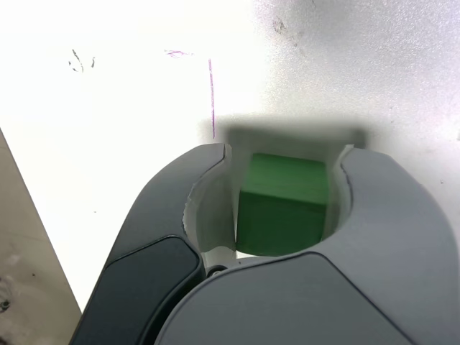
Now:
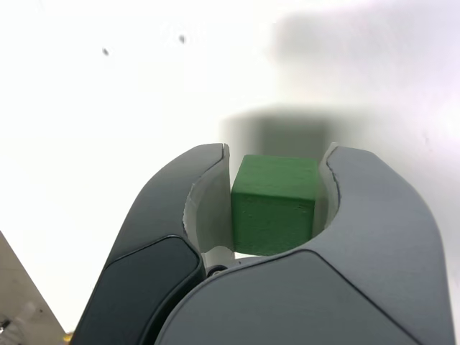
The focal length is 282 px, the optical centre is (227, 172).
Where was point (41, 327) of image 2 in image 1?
[31, 289]
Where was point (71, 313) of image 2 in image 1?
out of view
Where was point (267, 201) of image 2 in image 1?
moved
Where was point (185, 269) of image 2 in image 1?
on the gripper
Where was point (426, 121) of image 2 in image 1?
out of view
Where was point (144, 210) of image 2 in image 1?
on the gripper
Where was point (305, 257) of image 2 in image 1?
on the gripper
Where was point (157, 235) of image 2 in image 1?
on the gripper
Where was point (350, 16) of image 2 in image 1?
out of view
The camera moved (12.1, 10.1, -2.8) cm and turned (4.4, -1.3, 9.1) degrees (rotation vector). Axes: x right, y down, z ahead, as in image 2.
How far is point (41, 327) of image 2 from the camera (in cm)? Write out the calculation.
Same point in image 1: (31, 289)
Lens distortion: small
Corrected for the turn = (31, 289) rotated by (-4.4, 1.3, -9.1) degrees = (56, 344)
Shift in y = 344 − 327 = 17 px
Pixels from centre = 344 − 172 = 172 px
Depth = (focal length × move down − pixels from centre × move ahead) / shift = (282 × 10.1 − 172 × (-2.8)) / 17 = (2848.2 − (-481.6)) / 17 = 3329.8 / 17 = 195.9 cm
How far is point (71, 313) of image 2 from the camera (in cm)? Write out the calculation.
Same point in image 1: out of view, so can't triangulate
Depth ≈ 37.8 cm
